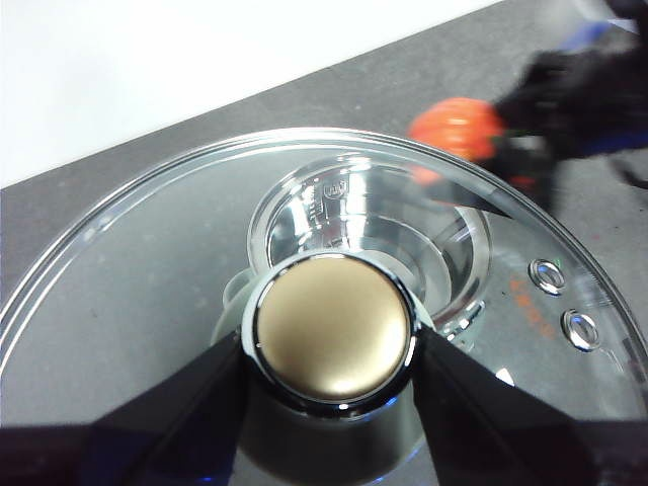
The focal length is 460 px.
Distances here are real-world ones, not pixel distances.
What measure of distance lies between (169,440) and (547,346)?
0.509ft

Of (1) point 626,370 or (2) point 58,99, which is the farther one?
(2) point 58,99

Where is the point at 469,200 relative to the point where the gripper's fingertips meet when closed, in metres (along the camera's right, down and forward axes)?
(0.057, -0.044, 0.057)

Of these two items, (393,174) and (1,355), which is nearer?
(1,355)

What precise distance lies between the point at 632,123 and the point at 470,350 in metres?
0.175

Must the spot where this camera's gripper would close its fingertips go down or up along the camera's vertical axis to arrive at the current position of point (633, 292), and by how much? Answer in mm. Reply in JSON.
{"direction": "down", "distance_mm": 32}

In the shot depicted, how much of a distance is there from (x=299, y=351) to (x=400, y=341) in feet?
0.076

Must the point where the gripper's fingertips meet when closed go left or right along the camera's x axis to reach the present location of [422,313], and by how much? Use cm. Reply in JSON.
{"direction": "right", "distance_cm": 2.4}

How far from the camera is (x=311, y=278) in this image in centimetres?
11.3

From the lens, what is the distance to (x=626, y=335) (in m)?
0.165

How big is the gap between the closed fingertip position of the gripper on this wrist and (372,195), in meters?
0.080

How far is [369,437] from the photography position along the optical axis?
0.364 ft

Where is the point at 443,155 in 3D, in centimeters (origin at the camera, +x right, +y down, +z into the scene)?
(4.6, -3.6, 18.8)

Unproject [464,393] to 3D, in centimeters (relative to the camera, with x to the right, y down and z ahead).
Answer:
(2.6, 2.9, 9.0)

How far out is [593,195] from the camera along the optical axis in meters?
0.653

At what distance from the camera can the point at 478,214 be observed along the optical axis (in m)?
0.190

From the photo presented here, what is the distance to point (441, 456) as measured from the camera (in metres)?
0.103

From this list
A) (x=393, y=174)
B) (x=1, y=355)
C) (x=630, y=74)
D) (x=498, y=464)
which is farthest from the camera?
(x=630, y=74)

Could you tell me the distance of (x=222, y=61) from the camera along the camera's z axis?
0.728 metres

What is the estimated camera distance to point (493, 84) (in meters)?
0.814

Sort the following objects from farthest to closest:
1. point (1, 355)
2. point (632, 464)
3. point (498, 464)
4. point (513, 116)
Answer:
point (513, 116) > point (1, 355) > point (498, 464) > point (632, 464)

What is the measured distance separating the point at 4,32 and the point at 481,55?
75.1cm

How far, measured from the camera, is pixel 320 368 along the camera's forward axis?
0.102 meters

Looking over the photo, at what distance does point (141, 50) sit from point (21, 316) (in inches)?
23.26

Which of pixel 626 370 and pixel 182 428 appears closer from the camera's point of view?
pixel 182 428

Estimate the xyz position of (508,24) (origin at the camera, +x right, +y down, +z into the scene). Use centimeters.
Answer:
(35.5, -43.8, 92.5)

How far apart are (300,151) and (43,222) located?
611mm
